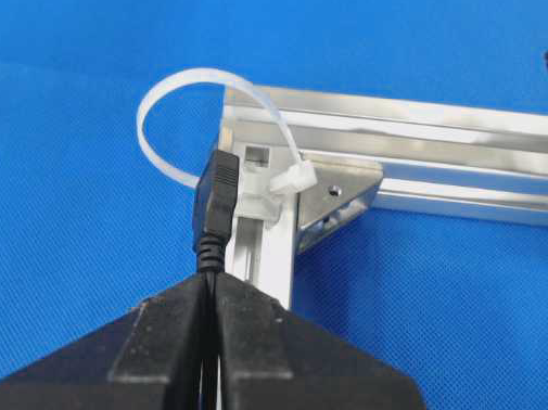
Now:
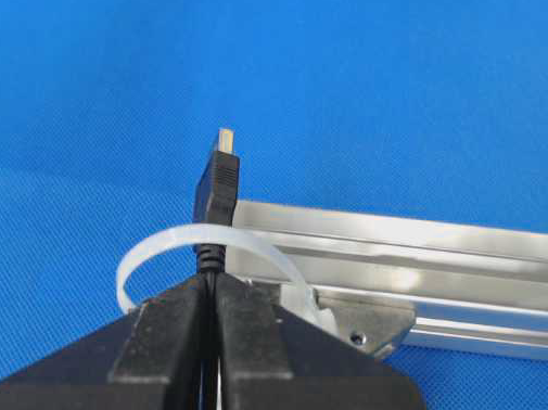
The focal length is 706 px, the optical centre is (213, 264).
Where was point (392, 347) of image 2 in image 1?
[363, 206]
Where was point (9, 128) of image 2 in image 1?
[34, 34]
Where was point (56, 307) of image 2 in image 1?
[82, 179]
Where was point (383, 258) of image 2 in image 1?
[357, 128]
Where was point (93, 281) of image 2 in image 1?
[113, 158]
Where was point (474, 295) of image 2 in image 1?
[432, 156]
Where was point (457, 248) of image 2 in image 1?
[419, 119]
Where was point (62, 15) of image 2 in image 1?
out of view
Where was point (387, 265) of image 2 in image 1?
[361, 133]
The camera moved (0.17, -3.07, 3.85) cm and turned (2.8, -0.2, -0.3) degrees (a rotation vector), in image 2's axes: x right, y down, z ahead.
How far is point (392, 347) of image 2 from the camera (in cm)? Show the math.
Same point in image 1: (363, 206)
Lens distortion: small
Corrected for the turn = (363, 206) rotated by (-2.8, 0.2, 0.3) degrees = (365, 241)
Parallax in y = 241 - 347 = -106 px
Pixels from centre = 241 - 264 = -23 px
Depth = (focal length * move down - pixels from centre * move ahead) / parallax = (706 * (-3.07) - (-23) * 3.85) / (-106) = (-2167.42 - (-88.55)) / (-106) = -2078.87 / (-106) = 19.6 cm
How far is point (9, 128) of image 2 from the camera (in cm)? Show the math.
Same point in image 1: (34, 34)
Lens distortion: small
Corrected for the turn = (34, 34) rotated by (-2.8, 0.2, 0.3) degrees = (40, 71)
Parallax in y = 71 - 128 = -57 px
Pixels from centre = 71 - 264 = -193 px
Depth = (focal length * move down - pixels from centre * move ahead) / parallax = (706 * (-3.07) - (-193) * 3.85) / (-57) = (-2167.42 - (-743.05)) / (-57) = -1424.37 / (-57) = 25.0 cm
